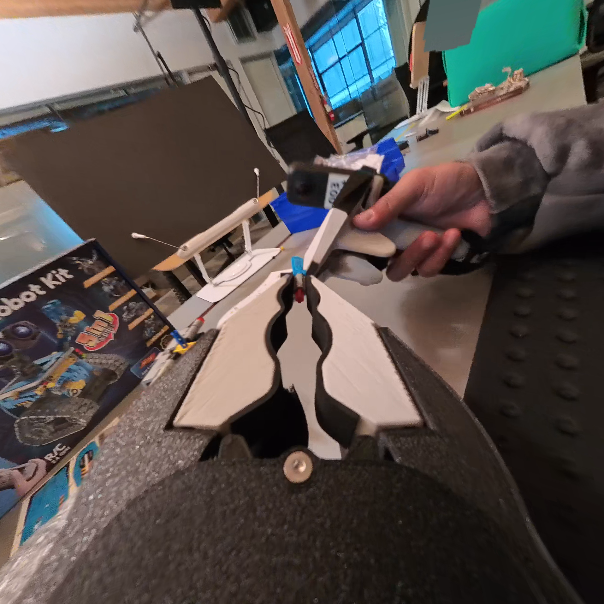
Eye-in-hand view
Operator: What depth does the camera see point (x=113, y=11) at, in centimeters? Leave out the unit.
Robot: 311.9
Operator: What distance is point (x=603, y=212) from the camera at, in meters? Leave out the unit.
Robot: 0.200
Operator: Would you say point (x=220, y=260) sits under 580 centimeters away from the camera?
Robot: Yes
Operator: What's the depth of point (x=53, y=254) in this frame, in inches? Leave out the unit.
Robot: 124.4
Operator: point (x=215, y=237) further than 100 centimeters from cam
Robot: No
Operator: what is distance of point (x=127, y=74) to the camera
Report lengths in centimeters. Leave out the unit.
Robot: 325.7
